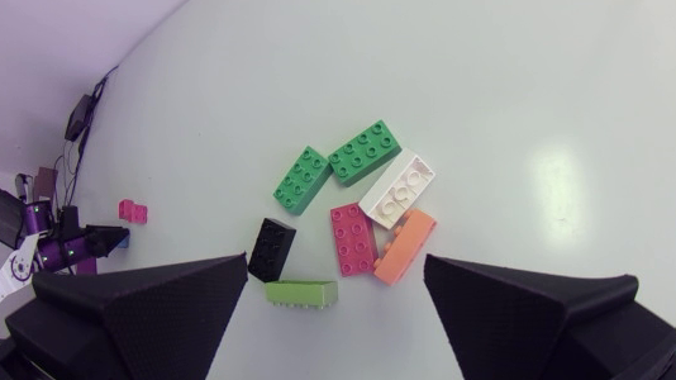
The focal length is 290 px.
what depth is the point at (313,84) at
319 mm from the camera.

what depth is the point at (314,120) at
309 mm from the camera.

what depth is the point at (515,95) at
224 mm from the camera.

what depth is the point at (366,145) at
257 mm from the camera.

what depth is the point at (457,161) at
240 mm from the camera.

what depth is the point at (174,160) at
413 mm from the camera.

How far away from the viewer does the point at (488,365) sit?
The point at (488,365) sits about 64 mm away.

